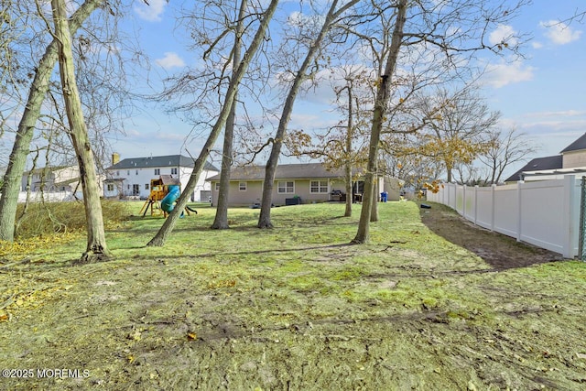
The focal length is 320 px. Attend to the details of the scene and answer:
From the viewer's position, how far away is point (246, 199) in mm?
28328

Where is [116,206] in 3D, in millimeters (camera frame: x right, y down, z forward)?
(-7662, 478, 13898)

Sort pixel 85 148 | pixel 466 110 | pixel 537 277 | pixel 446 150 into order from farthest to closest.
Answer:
pixel 466 110 → pixel 446 150 → pixel 85 148 → pixel 537 277

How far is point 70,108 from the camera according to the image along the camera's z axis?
17.3ft

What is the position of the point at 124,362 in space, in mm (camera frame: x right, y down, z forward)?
(-1266, 1256, 2410)

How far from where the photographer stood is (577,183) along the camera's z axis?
549cm

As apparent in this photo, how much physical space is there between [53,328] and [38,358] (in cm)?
60

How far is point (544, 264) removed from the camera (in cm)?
540

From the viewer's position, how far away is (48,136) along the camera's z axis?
6.69 metres

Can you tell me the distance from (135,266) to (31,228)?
567 cm

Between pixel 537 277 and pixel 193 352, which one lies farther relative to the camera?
pixel 537 277

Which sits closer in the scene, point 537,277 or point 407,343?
point 407,343

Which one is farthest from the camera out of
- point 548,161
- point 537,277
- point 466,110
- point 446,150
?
point 548,161

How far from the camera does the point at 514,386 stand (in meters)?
2.08

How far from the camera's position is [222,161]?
10258mm

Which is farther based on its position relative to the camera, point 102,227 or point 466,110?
point 466,110

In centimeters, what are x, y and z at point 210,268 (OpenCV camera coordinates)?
(-135, 119, 521)

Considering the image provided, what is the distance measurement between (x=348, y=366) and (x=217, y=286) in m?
2.38

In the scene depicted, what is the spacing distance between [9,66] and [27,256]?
11.3ft

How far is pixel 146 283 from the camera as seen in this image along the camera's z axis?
437cm

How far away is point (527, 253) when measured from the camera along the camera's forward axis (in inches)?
251

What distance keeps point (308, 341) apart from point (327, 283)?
1687mm

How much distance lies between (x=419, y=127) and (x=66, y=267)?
7274 mm
